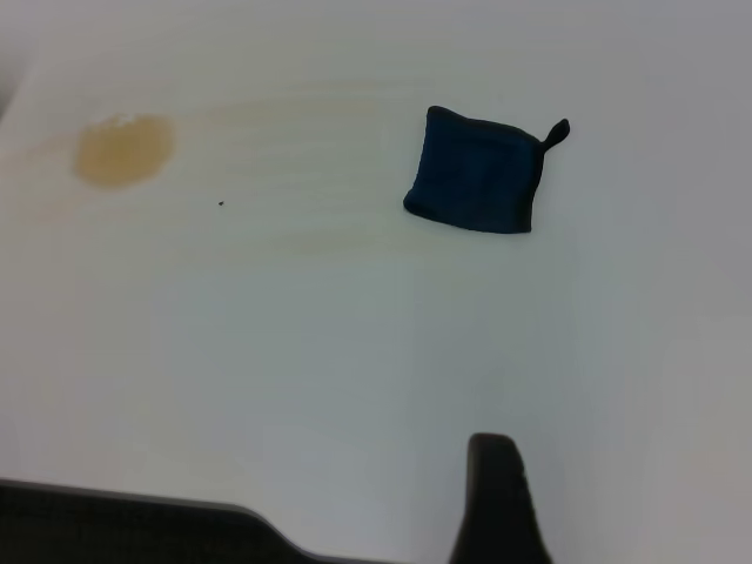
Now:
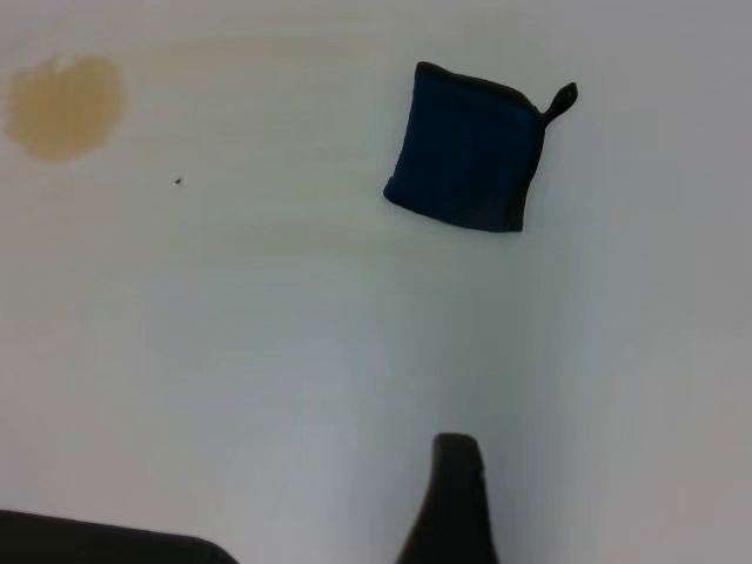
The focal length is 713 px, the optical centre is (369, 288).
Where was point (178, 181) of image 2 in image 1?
[219, 204]
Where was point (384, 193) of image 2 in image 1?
[404, 205]
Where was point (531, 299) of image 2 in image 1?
[546, 286]
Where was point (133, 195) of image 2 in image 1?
[179, 214]
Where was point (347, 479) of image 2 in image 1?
[378, 447]
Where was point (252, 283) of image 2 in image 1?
[284, 280]
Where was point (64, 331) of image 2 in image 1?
[109, 323]
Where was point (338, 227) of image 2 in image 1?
[363, 233]
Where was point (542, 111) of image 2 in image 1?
[541, 140]
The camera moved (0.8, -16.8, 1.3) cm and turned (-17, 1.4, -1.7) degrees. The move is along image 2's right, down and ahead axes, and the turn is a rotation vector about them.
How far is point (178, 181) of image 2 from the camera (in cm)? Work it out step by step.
Same point in image 1: (219, 204)
Lens distortion: small
Without the rotation = (219, 204) rotated by (17, -1.4, 1.7) degrees = (193, -32)
Shift in y = -32 − 181 = -213 px
Pixels from centre = -32 − 288 = -320 px
Depth = (focal length × move down − pixels from centre × move ahead) / shift = (713 × (-16.8) − (-320) × 1.3) / (-213) = (-11978.4 − (-416)) / (-213) = -11562.4 / (-213) = 54.3 cm
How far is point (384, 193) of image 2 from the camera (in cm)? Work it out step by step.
Same point in image 1: (404, 205)
Lens distortion: small
Without the rotation = (404, 205) rotated by (17, -1.4, 1.7) degrees = (395, -23)
Shift in y = -23 − 193 = -216 px
Pixels from centre = -23 − 288 = -311 px
Depth = (focal length × move down − pixels from centre × move ahead) / shift = (713 × (-16.8) − (-311) × 1.3) / (-216) = (-11978.4 − (-404.3)) / (-216) = -11574.1 / (-216) = 53.6 cm
